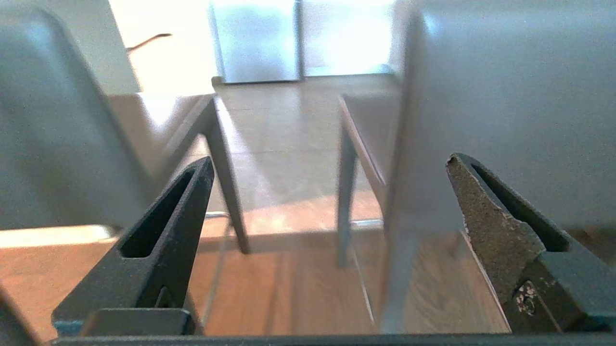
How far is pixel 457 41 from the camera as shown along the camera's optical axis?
25.3cm

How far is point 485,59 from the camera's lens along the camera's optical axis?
0.855 ft

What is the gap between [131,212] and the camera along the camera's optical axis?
16.66 inches

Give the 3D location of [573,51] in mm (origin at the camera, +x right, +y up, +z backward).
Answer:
(219, 102, -256)

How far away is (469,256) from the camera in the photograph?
1.00 metres

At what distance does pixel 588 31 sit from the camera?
0.25 m

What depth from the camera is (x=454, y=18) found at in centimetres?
24.5

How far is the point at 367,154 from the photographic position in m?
0.47

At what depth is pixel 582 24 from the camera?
24.4 cm

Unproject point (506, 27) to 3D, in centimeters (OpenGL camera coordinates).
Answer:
(15.7, 11.7, -24.6)

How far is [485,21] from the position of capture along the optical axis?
244 millimetres

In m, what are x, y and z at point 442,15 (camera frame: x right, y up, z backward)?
(0.105, 0.127, -0.245)
